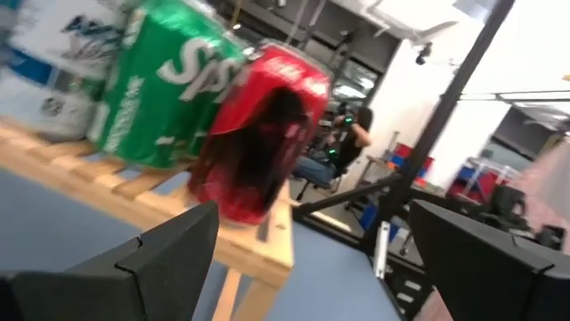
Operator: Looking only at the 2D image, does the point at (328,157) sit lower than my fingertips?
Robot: No.
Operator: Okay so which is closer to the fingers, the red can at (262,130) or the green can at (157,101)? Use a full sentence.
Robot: Of the green can at (157,101) and the red can at (262,130), the fingertips are closer to the red can.
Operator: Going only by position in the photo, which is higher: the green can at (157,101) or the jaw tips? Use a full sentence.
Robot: In the photo, the green can at (157,101) appears higher than the jaw tips.
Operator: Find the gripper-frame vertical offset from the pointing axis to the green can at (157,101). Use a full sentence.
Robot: The gripper's vertical error to the green can at (157,101), expressed in its own frame, is 1.1 inches up.
